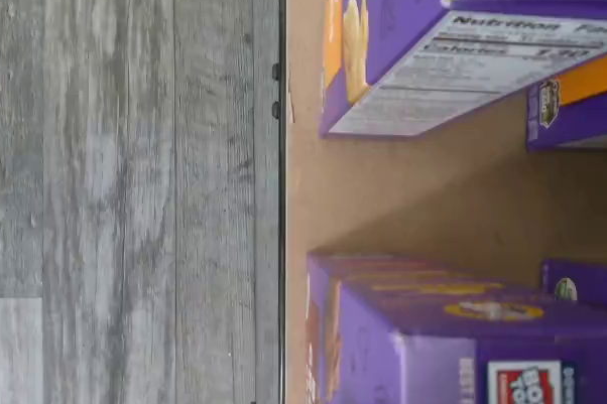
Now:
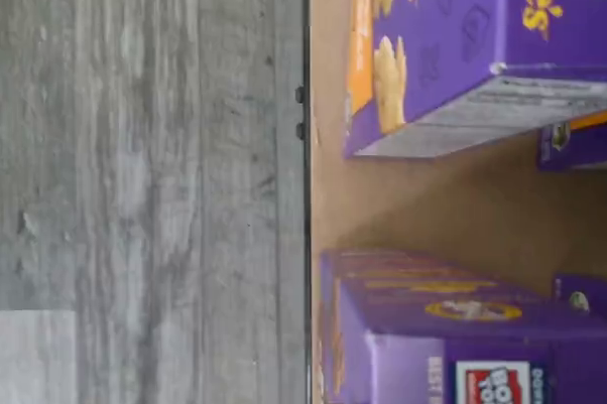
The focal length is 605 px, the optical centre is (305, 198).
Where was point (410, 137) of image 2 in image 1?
[381, 106]
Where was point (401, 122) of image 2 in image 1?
[364, 85]
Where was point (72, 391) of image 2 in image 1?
[38, 382]
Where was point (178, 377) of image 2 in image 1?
[150, 368]
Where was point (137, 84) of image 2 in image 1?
[108, 62]
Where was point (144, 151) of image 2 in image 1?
[115, 132]
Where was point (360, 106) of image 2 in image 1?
[332, 77]
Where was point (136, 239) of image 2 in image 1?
[106, 224]
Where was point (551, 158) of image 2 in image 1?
[538, 137]
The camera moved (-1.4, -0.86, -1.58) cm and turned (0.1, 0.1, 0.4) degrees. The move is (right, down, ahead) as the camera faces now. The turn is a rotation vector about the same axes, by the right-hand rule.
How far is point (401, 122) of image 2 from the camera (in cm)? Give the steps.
Match in image 1: (364, 85)
Lens distortion: small
Without the rotation = (364, 85) rotated by (-0.1, -0.1, -0.4) degrees = (362, 86)
Disparity in x = 362 - 401 = -39 px
Pixels from centre = 362 - 305 = 57 px
Depth = (focal length * move right - pixels from centre * move ahead) / disparity = (605 * (-1.4) - 57 * (-1.58)) / (-39) = (-847 - (-90.06)) / (-39) = -756.94 / (-39) = 19.4 cm
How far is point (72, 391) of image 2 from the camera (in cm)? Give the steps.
Match in image 1: (38, 382)
Lens distortion: small
Without the rotation = (38, 382) rotated by (-0.1, -0.1, -0.4) degrees = (38, 385)
Disparity in x = 38 - 72 = -34 px
Pixels from centre = 38 - 305 = -267 px
Depth = (focal length * move right - pixels from centre * move ahead) / disparity = (605 * (-1.4) - (-267) * (-1.58)) / (-34) = (-847 - 421.86) / (-34) = -1268.86 / (-34) = 37.3 cm
